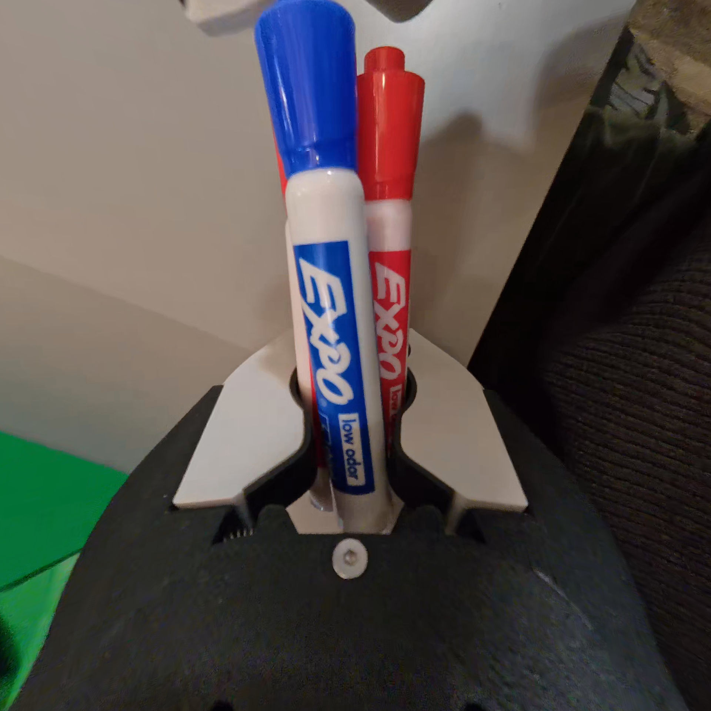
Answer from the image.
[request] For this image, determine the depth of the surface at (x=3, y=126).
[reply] 15.1 cm.
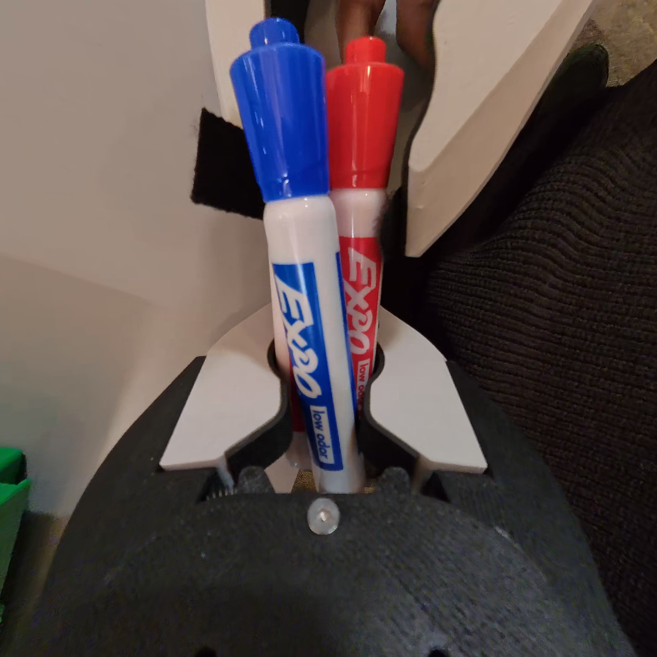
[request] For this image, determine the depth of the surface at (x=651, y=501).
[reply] 12.4 cm.
